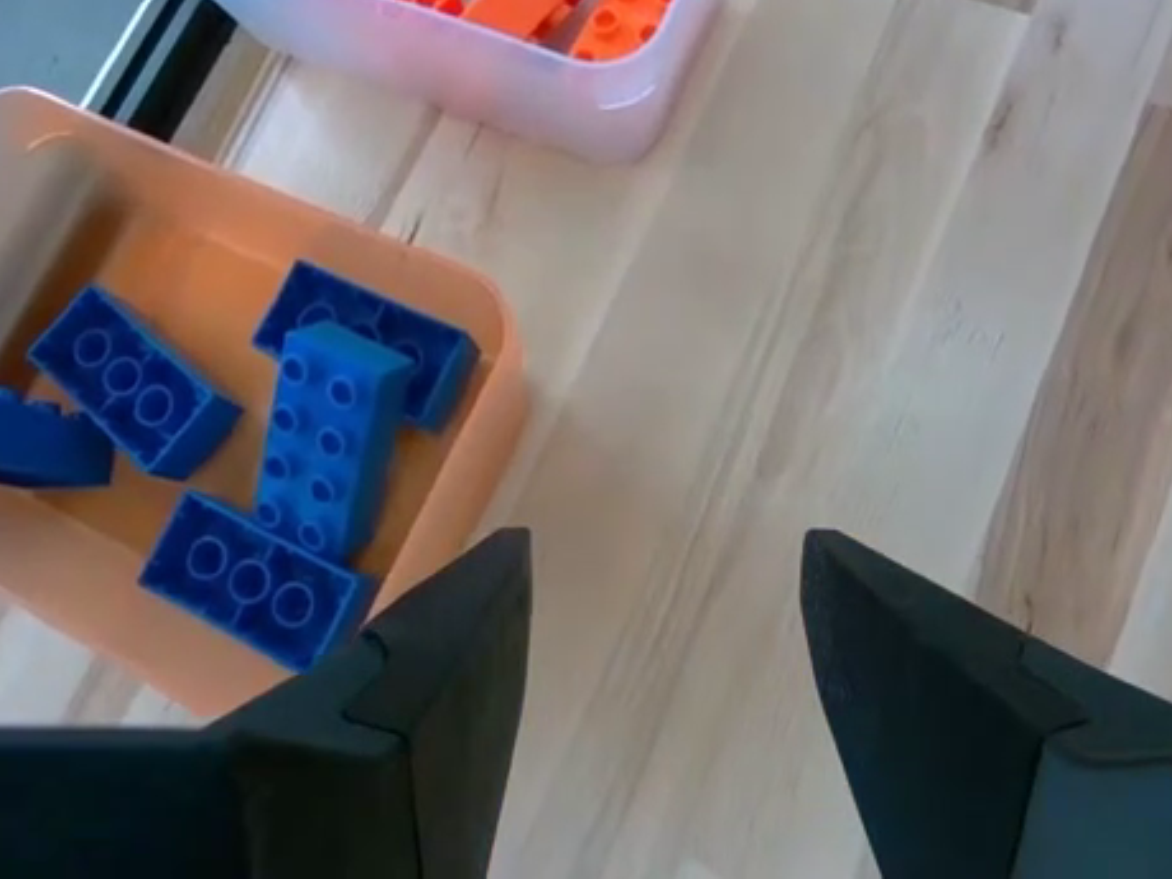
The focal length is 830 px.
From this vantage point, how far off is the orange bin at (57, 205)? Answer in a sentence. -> I'd say 279 mm.
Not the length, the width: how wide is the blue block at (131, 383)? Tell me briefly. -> 32 mm, roughly.
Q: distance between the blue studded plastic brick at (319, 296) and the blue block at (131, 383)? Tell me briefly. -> Straight line: 70 mm.
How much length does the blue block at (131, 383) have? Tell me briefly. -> around 68 mm
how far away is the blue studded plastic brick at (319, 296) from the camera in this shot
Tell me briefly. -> Close to 266 mm.
